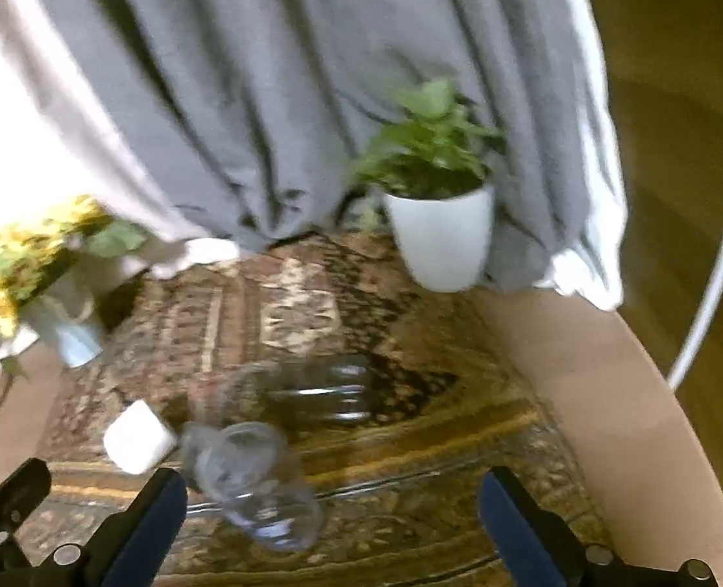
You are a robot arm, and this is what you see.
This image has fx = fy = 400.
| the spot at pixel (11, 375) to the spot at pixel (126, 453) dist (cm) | 54.5 |
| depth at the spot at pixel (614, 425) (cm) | 33.1 |
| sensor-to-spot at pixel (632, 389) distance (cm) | 36.2 |
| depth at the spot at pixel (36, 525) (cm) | 30.5 |
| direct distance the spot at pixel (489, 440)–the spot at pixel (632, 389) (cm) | 18.8 |
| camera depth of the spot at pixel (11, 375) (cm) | 58.4 |
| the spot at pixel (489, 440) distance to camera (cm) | 34.8 |
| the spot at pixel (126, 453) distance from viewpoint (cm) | 34.0 |
